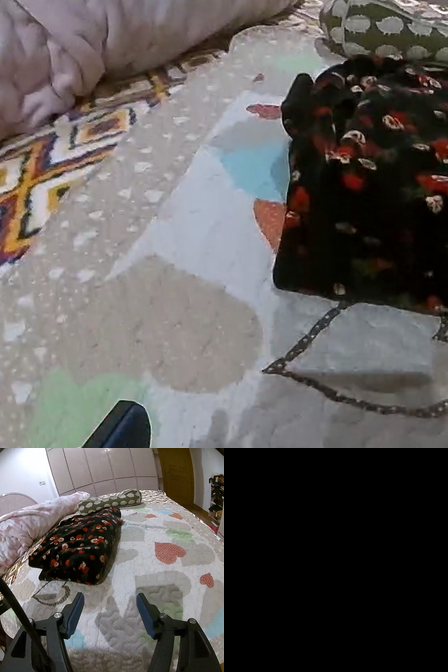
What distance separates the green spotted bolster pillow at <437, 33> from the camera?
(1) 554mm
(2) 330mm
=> (1)
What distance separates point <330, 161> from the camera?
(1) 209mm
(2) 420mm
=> (1)
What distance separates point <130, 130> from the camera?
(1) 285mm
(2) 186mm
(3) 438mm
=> (3)
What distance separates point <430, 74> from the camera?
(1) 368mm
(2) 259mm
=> (1)
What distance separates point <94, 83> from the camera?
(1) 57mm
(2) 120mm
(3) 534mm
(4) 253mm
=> (3)
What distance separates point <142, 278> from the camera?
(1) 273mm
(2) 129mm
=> (1)
